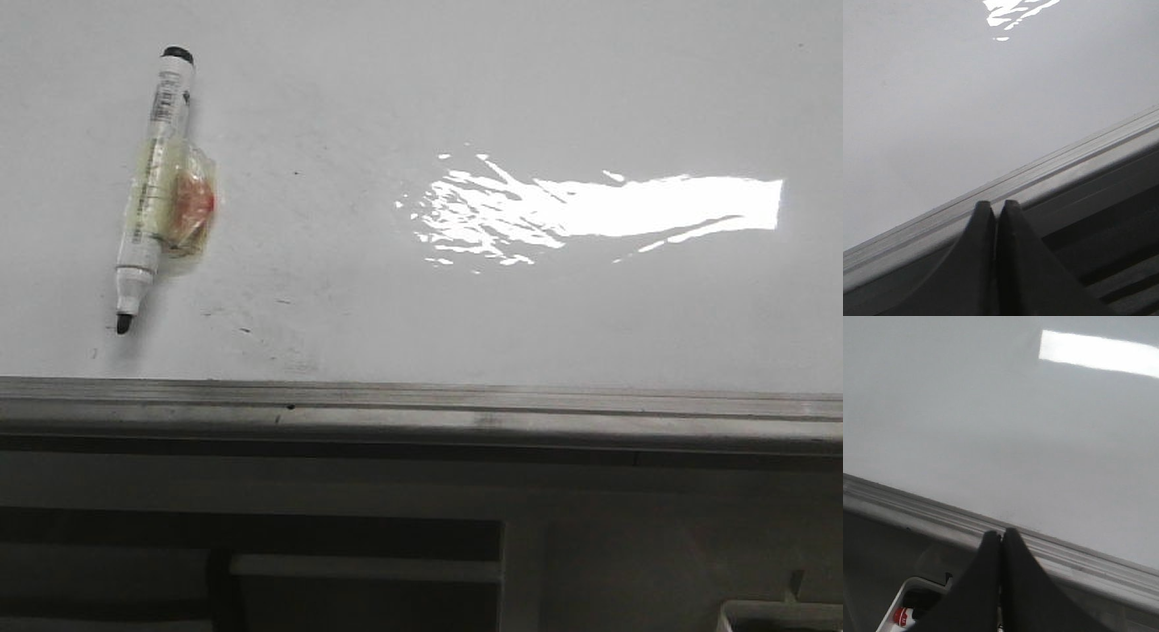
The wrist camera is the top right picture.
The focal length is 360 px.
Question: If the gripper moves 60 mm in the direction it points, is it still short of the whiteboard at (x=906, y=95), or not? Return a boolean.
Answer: True

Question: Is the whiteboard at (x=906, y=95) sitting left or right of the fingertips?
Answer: Left.

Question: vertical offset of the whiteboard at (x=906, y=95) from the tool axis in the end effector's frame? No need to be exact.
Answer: 12 mm up.

